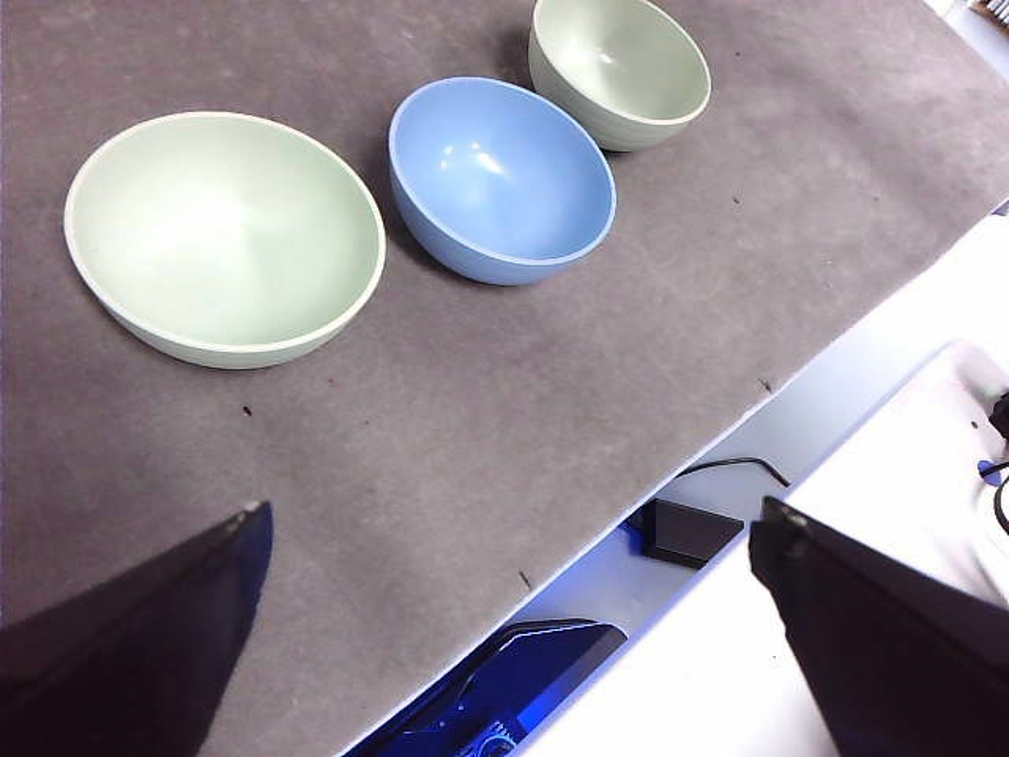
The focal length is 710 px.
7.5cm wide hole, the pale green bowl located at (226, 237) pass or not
No.

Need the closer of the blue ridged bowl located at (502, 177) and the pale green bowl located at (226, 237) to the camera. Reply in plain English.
The pale green bowl is closest.

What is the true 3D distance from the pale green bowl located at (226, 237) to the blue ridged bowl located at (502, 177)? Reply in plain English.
Roughly 18cm.

